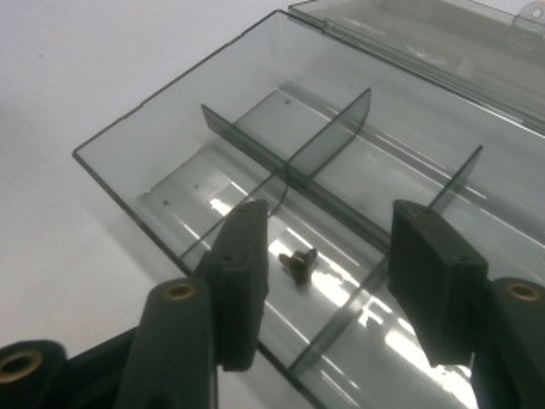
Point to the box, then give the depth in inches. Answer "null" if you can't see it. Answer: <111, 171>, 7 inches
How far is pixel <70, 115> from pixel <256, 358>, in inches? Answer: About 8 inches apart.
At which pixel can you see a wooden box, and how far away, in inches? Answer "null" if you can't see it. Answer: null
